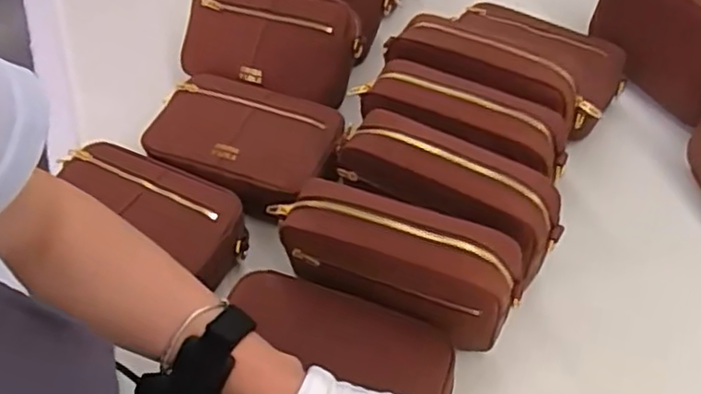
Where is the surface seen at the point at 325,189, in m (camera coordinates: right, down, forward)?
(-0.020, -0.006, 0.541)

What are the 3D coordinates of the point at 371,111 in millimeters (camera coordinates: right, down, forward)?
(20, -79, 616)

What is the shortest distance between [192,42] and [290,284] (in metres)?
0.330

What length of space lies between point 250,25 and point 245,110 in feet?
0.364

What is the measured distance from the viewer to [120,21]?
126.6 cm

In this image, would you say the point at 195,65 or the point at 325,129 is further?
the point at 195,65

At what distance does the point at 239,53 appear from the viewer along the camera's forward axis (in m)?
0.726

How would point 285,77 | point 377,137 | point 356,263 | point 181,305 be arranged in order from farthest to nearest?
1. point 285,77
2. point 377,137
3. point 356,263
4. point 181,305

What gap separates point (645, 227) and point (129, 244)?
1.578 feet

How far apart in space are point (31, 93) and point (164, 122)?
0.360 m

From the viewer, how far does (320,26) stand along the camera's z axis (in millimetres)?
712

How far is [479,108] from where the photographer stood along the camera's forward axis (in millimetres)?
586

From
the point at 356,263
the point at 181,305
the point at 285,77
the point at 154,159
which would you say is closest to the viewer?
the point at 181,305

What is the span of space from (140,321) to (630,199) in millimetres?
486

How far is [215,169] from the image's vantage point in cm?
63.9

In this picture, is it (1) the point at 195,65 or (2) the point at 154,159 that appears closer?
(2) the point at 154,159

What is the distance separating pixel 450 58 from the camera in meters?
0.636

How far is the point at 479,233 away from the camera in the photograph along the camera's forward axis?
1.627 ft

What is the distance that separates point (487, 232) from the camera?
498 millimetres

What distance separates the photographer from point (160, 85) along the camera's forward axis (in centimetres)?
126.2

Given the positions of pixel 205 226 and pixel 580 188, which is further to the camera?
pixel 580 188

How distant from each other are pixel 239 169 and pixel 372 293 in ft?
0.615

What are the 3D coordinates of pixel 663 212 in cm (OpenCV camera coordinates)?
(30.8, 1.5, 65.6)
